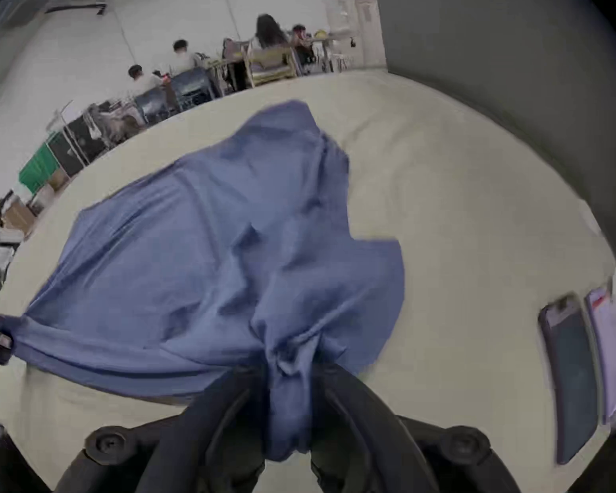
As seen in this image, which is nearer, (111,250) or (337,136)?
(111,250)

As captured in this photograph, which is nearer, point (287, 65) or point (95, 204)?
point (95, 204)

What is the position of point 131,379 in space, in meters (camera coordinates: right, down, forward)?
(-0.169, 0.128, 0.147)

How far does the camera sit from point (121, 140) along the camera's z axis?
2.742 metres

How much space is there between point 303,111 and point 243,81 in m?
4.179

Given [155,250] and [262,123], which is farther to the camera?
[262,123]

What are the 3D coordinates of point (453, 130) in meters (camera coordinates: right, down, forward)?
(0.321, -0.254, 0.391)

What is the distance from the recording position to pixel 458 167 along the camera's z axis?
0.301 meters

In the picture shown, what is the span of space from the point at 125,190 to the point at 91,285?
0.894 feet

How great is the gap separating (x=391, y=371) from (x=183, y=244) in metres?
0.220

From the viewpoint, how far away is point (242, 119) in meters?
0.587

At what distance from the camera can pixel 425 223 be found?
23.4 centimetres

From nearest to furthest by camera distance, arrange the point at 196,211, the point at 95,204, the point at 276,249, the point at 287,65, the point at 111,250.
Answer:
the point at 276,249 → the point at 196,211 → the point at 111,250 → the point at 95,204 → the point at 287,65

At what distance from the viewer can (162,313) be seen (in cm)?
19.4

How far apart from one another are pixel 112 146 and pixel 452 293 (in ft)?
15.497

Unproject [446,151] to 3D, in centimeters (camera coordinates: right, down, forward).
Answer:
(24.6, -16.8, 33.3)

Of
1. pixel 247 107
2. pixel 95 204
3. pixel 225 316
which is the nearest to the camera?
pixel 225 316

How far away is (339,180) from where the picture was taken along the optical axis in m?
0.289

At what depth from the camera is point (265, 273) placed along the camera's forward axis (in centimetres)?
17.3

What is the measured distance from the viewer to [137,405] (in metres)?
0.133

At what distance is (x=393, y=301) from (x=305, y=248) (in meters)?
0.078

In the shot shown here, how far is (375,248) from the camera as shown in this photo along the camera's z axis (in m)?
0.213

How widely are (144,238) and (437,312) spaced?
14.84 inches
